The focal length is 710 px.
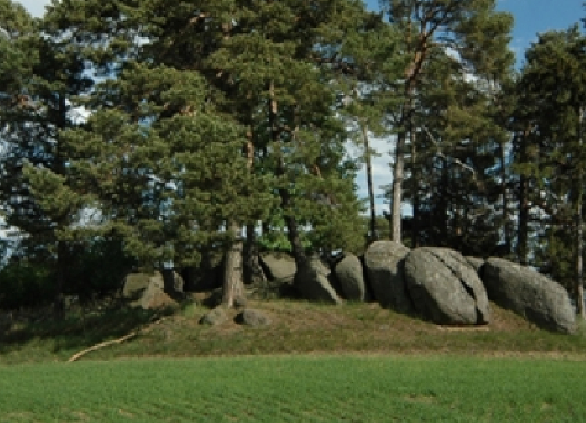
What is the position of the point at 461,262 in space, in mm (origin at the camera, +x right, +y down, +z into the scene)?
(6208, 1845, 26144)

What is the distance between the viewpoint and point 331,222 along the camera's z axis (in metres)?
26.1

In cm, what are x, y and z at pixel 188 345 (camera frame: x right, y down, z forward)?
(-341, 432, 2345)

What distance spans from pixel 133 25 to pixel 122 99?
2.89m

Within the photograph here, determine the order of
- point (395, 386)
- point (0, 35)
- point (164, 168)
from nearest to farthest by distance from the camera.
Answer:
point (395, 386) → point (164, 168) → point (0, 35)

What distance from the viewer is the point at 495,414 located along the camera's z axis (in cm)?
1144

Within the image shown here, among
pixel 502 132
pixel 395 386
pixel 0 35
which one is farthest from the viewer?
pixel 502 132

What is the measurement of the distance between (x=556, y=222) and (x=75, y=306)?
22.3m

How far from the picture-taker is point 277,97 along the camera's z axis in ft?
84.5

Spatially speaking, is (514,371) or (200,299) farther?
(200,299)

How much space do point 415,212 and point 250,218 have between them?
1868 cm

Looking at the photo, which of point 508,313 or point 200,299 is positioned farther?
point 200,299

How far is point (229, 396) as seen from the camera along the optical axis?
13.5 m

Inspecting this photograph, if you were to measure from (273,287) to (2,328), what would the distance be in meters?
10.6

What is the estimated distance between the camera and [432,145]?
36005 millimetres

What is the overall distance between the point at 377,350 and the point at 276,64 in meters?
10.4

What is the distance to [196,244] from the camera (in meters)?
22.8

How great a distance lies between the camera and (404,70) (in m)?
29.5

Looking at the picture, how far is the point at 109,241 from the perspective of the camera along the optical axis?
33193 mm

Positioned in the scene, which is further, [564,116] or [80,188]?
[564,116]

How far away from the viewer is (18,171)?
28.4 meters

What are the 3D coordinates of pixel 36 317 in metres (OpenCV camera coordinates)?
(-10.55, 4.32, 29.60)

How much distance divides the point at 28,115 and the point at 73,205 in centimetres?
610
